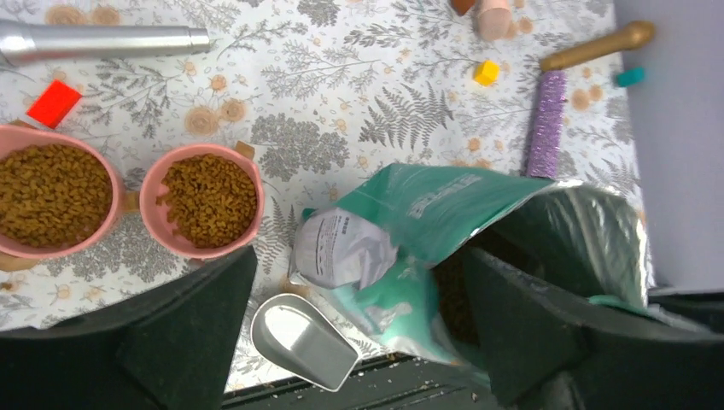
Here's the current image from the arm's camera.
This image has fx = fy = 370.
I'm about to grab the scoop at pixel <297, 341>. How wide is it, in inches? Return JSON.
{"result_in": 3.0}
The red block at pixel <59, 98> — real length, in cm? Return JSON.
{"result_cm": 4.9}
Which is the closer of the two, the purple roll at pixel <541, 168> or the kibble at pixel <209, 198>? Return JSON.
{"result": "kibble"}
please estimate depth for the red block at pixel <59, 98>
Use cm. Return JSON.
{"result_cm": 40.5}
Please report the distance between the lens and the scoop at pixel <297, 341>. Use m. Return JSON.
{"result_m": 0.471}
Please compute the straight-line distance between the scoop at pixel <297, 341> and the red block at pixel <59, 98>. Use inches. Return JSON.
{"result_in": 15.5}
